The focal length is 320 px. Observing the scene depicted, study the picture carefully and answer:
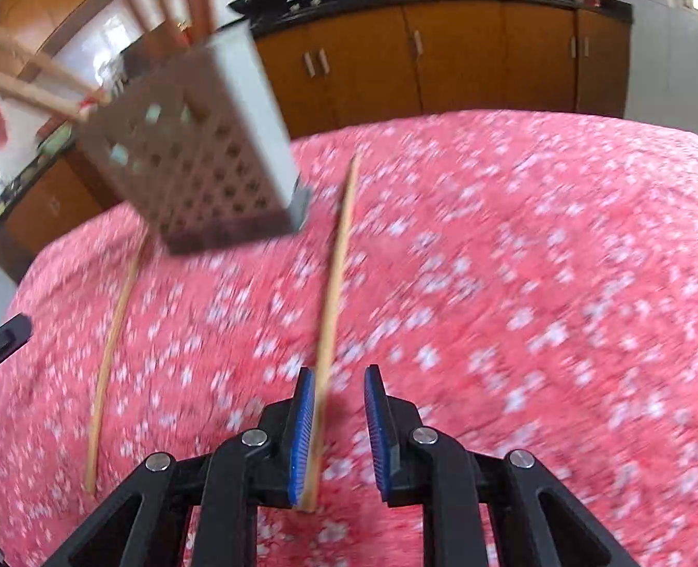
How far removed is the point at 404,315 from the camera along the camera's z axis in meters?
0.155

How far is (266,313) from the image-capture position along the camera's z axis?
0.175 meters

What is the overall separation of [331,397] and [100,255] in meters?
0.329

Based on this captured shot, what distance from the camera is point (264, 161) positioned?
172mm

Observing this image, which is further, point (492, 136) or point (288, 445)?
point (492, 136)

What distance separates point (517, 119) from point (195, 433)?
376 millimetres

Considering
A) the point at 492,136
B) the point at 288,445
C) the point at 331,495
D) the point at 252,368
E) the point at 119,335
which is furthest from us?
the point at 492,136

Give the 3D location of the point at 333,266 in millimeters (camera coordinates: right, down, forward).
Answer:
(-9, -10, 183)

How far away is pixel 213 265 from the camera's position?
214 mm

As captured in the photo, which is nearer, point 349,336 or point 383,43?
point 349,336

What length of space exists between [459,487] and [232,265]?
0.194 meters

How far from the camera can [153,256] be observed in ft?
0.809

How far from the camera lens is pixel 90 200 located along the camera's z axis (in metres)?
1.402

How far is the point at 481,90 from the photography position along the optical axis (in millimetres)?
1094

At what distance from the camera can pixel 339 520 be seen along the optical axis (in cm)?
10.1

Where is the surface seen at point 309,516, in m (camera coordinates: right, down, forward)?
(-0.015, 0.094, 0.104)

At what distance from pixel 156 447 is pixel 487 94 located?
1505 millimetres

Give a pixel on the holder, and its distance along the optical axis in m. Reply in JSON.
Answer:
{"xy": [196, 157], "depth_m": 0.166}
